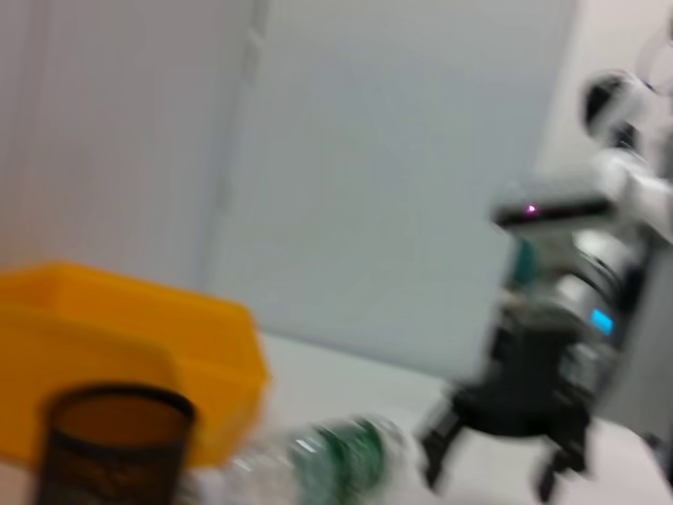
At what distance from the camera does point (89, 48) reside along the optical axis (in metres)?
0.55

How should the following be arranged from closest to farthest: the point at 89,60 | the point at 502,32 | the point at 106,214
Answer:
the point at 89,60 < the point at 106,214 < the point at 502,32

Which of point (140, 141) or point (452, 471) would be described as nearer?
point (452, 471)

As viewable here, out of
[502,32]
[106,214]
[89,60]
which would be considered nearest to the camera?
[89,60]

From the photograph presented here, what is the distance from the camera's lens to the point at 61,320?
0.43 meters

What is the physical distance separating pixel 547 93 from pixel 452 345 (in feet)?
1.11

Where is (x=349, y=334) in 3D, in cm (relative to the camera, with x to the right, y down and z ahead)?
(2.8, 10.9, 87.7)

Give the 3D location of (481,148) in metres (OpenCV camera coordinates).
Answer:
(0.190, -0.133, 0.806)

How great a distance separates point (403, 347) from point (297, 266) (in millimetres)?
181

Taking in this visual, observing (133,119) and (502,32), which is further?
(502,32)

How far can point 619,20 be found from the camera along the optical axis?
7.938 feet

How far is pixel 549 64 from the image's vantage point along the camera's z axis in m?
0.78

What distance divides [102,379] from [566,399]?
323 mm

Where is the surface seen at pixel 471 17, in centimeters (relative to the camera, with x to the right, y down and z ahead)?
(17.4, -29.0, 78.8)

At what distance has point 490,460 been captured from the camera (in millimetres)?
619

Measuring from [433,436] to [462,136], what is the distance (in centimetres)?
44.5

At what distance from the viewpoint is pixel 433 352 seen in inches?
33.68

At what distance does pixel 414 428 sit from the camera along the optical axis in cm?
65.7

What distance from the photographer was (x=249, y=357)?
54.4 cm

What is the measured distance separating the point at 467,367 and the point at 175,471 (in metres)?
0.58

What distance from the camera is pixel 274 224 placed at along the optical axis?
87.8cm

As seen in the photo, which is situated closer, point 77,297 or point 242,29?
point 77,297

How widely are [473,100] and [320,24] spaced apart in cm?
22.0
